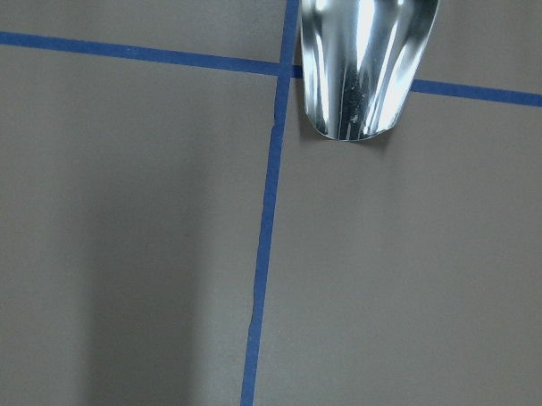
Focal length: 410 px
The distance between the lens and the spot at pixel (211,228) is 32.6 cm.
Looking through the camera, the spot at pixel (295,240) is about 32.8 cm away.
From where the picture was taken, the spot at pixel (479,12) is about 32.7 cm away.
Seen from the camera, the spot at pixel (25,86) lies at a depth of 31.9 cm.
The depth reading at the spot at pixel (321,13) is 29.8 cm.
